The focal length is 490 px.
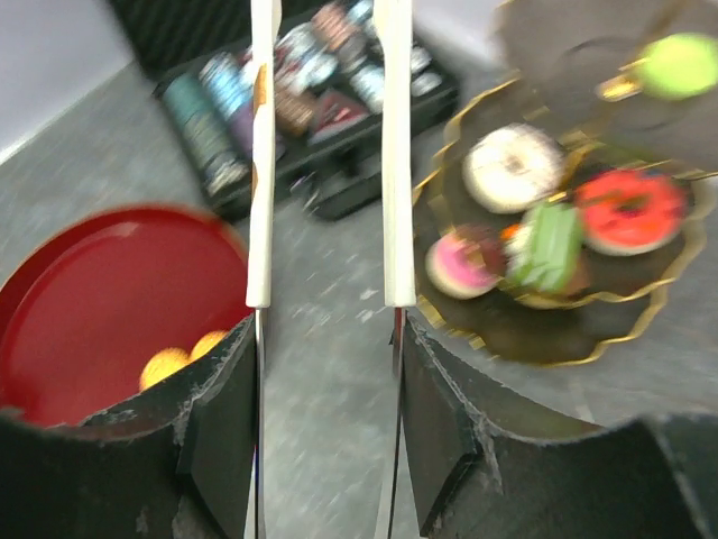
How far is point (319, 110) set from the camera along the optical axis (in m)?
0.551

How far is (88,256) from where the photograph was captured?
541 mm

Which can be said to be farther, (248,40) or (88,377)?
(248,40)

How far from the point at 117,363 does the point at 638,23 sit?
52.4cm

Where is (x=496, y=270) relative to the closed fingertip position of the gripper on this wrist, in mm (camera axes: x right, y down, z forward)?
(111, -17, 218)

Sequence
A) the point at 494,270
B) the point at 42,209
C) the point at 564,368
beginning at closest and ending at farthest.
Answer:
1. the point at 494,270
2. the point at 564,368
3. the point at 42,209

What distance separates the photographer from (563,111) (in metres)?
0.296

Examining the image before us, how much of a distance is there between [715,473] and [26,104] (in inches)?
33.80

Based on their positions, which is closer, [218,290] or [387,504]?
[387,504]

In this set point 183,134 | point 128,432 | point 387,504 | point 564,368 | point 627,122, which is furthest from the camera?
point 183,134

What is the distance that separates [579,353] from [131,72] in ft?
2.213

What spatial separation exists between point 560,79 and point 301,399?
1.116ft

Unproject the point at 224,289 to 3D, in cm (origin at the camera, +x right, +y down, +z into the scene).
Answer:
(-14.4, 2.1, 51.3)

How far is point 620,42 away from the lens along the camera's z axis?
1.041 feet

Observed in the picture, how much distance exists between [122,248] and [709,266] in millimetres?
627

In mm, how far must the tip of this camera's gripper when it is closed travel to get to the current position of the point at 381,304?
355

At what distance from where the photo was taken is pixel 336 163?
21.52 inches

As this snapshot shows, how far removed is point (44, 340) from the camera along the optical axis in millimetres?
499

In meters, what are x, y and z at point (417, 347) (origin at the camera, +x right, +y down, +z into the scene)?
(0.014, 0.019, 0.116)

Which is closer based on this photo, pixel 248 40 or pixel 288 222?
pixel 288 222

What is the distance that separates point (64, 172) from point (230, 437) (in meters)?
0.635

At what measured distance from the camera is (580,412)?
1.463 ft

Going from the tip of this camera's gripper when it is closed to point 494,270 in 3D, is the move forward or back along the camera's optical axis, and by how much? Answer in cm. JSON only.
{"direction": "forward", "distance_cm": 21.8}

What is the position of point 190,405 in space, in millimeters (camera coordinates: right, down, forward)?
(-28, 23, 79)

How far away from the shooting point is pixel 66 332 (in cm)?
50.1

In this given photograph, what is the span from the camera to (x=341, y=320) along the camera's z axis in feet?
1.628

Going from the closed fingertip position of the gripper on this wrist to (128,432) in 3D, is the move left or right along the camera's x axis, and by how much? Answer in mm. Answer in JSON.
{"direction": "left", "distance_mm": 21}
